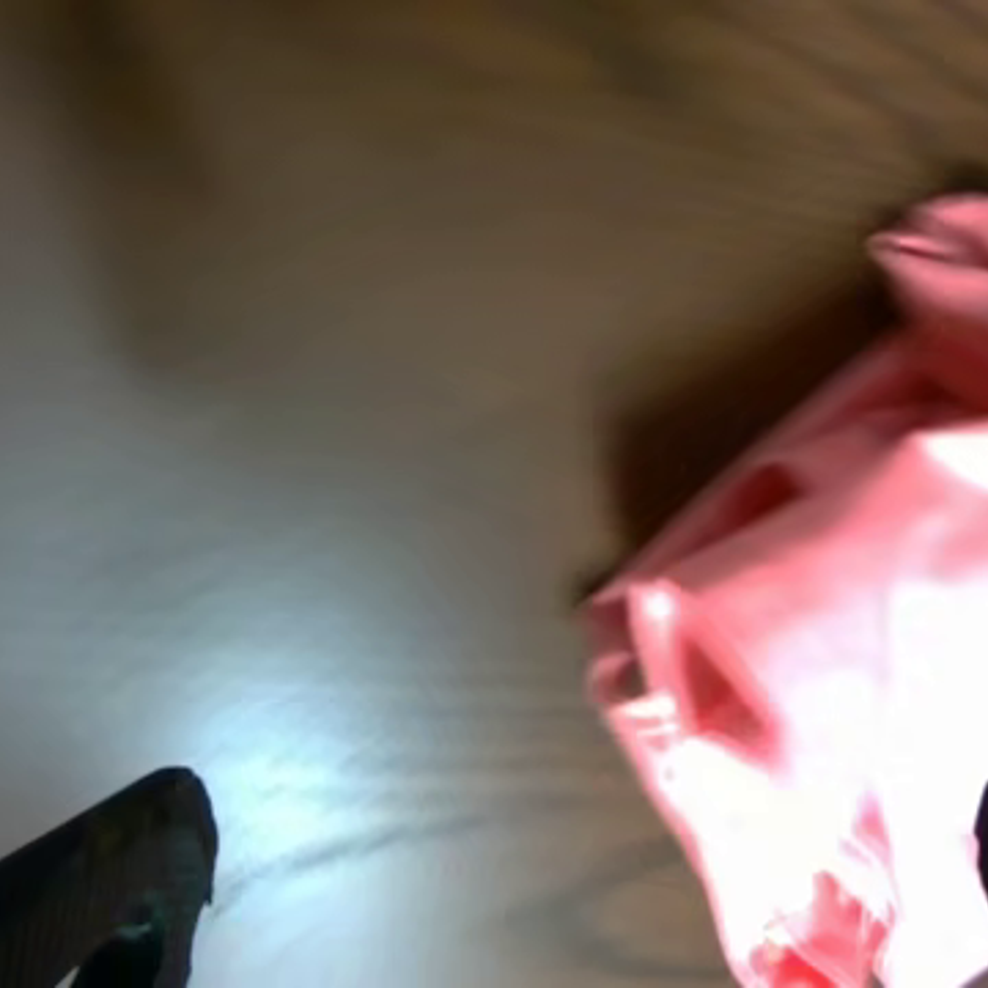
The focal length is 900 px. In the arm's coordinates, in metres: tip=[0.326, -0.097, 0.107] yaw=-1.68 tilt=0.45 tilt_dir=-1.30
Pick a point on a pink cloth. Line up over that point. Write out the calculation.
Pink cloth: pixel (912, 607)
Going straight down, the gripper lands at: (378, 503)
Error right in the picture: about 0.107 m
Error up in the picture: about -0.021 m
Picture right, in the arm's axes = (cos(yaw), sin(yaw)) = (cos(-1.68), sin(-1.68)) = (-0.109, -0.994)
Picture up, in the arm's axes = (-sin(yaw), cos(yaw)) = (0.994, -0.109)
Move = error right * picture right + error up * picture up = 0.107 * (-0.109, -0.994) + (-0.021) * (0.994, -0.109) = (-0.033, -0.104) m
New position = tip + move = (0.326, -0.097) + (-0.033, -0.104) = (0.293, -0.201) m
Distance to move = sqrt((-0.033)^2 + (-0.104)^2) = 0.109 m
Lined up already (within 0.02 m)? 0.109 >= 0.02, so no
